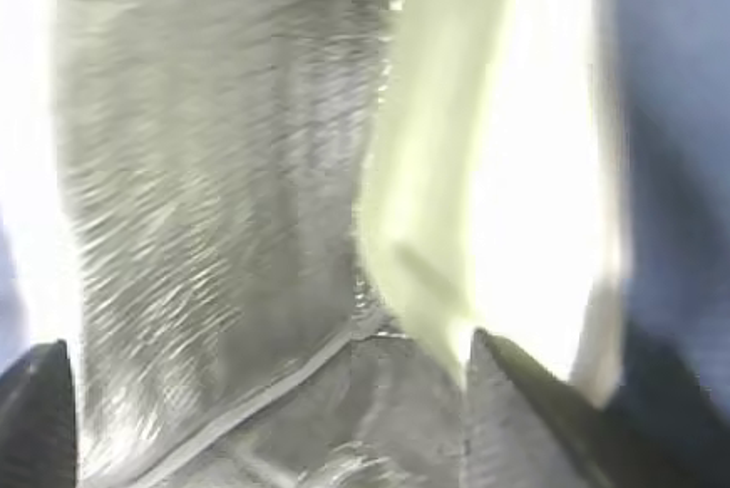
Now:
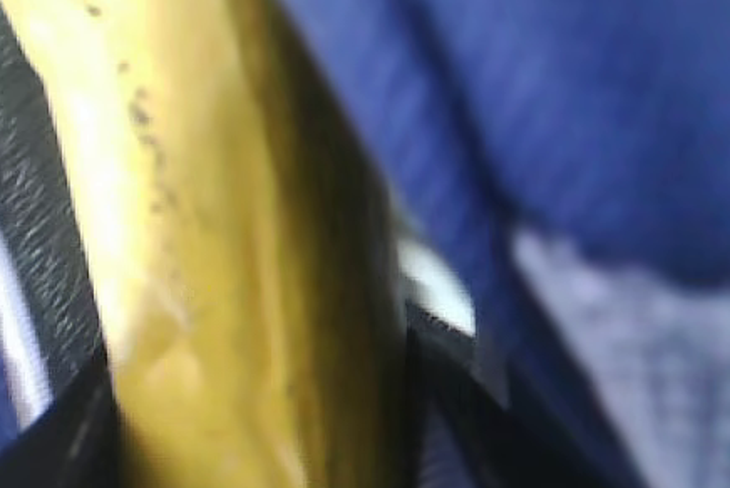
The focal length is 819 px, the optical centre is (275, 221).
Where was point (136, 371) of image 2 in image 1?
moved
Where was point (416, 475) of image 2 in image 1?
on the gripper
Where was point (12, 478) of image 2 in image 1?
on the gripper
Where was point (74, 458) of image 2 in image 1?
on the gripper
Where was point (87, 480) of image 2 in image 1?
on the gripper
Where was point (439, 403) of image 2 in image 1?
on the gripper
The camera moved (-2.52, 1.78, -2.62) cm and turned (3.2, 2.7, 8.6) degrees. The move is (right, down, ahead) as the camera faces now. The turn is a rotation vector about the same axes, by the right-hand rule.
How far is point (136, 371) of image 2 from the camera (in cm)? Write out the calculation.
Match in image 1: it moved, so can't triangulate
Depth by eye: about 9.4 cm
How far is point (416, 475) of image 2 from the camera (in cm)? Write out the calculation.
Match in image 1: it moves with the camera, so can't triangulate
Depth by eye: about 10.2 cm
